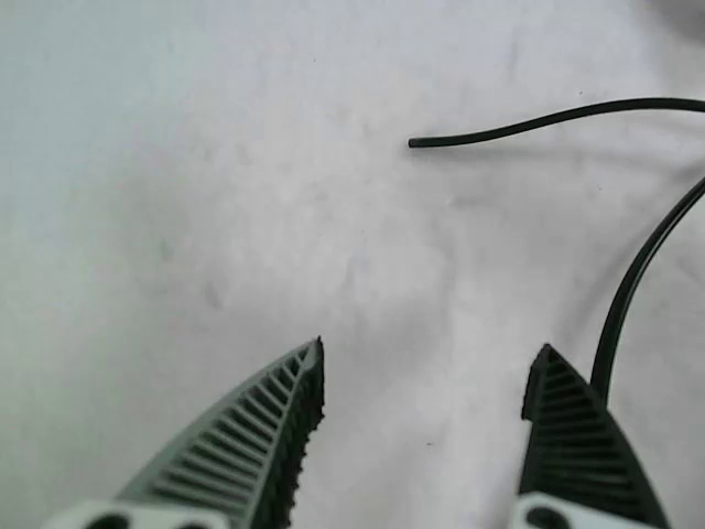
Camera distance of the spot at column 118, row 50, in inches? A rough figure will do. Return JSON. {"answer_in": 9}
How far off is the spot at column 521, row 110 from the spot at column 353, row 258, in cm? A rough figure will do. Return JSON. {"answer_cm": 8}
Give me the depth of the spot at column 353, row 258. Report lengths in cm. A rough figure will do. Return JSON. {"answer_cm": 18}
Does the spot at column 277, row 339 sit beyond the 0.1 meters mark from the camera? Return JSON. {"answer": true}
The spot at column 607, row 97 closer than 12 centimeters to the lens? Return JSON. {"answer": false}
